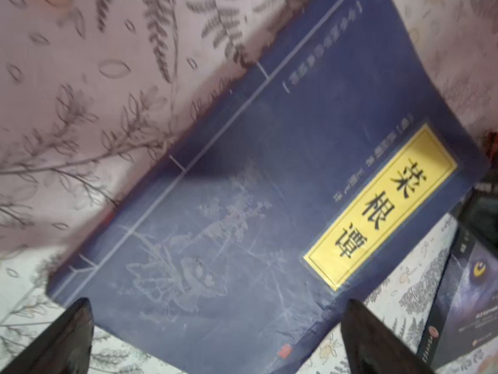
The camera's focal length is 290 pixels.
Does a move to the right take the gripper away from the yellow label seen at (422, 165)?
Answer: No.
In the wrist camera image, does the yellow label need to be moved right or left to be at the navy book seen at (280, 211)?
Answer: Left.
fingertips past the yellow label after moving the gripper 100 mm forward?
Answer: Yes.
